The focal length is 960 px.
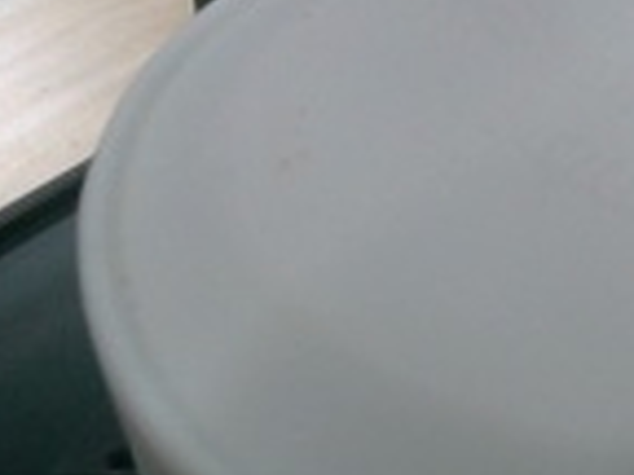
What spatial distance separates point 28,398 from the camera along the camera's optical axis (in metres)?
0.284

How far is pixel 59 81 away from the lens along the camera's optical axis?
0.373 meters

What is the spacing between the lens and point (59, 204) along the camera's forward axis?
0.329 metres

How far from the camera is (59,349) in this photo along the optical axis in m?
0.295

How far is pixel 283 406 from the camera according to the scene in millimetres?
64

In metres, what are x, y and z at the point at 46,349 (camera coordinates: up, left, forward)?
(-0.034, 0.078, 0.295)

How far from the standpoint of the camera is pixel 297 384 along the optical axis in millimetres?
65

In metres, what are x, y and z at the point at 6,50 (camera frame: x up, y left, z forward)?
(0.069, 0.114, 0.383)

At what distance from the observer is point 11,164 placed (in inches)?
13.54

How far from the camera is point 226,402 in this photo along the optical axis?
6.5 cm

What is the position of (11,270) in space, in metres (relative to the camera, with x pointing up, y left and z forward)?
(-0.011, 0.093, 0.313)

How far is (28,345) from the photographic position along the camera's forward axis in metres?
0.296
